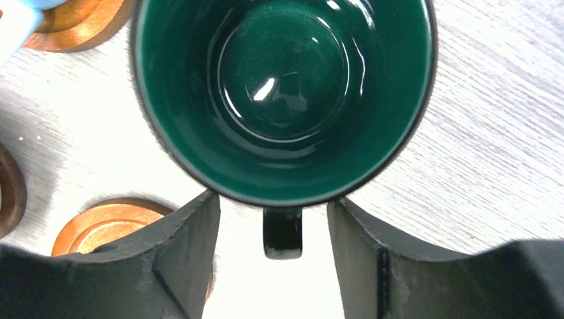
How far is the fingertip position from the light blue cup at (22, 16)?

5.9 inches.

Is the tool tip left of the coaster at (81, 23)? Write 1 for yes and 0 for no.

0

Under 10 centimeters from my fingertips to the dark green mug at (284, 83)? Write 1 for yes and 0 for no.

1

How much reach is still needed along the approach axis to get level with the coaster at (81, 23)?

3.1 inches.

